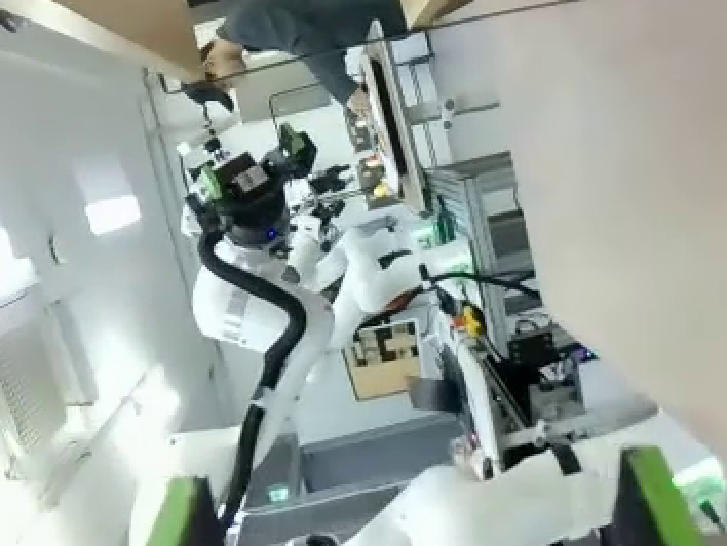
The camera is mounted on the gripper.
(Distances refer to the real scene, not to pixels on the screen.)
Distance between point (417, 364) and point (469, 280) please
Roughly 1.07 m.
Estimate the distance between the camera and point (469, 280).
Roughly 2.19 m.
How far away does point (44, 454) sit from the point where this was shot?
Roughly 2.87 m.
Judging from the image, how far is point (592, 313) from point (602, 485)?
Roughly 0.21 m.
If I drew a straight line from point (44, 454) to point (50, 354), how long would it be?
Roughly 0.50 m.
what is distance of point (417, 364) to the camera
Roughly 3.19 m.
